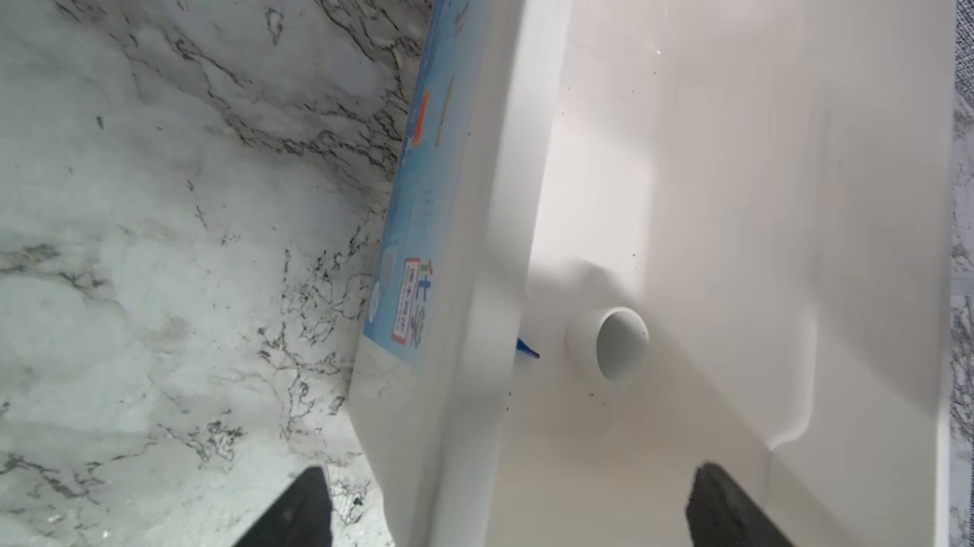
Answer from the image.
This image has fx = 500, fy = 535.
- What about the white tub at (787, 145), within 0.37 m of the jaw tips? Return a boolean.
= True
